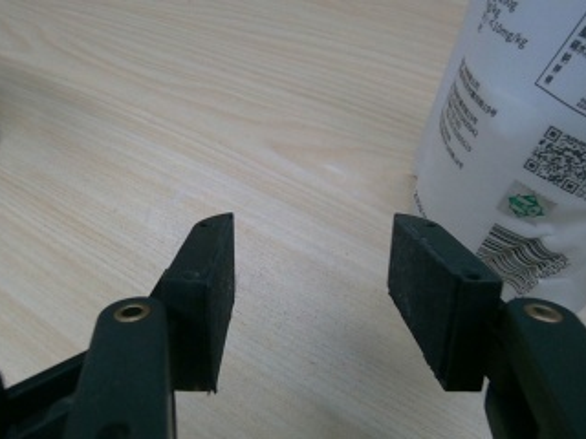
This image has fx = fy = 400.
Question: Depth order question: does the spot at [238, 196] come after the spot at [326, 44] going away from the camera? Write 1 for yes and 0 for no.
Answer: 0

Question: At what distance from the camera does the spot at [341, 22] appear?
Answer: Approximately 31.1 centimeters

Question: Say the depth of the spot at [385, 194].
Answer: Approximately 19.9 centimeters

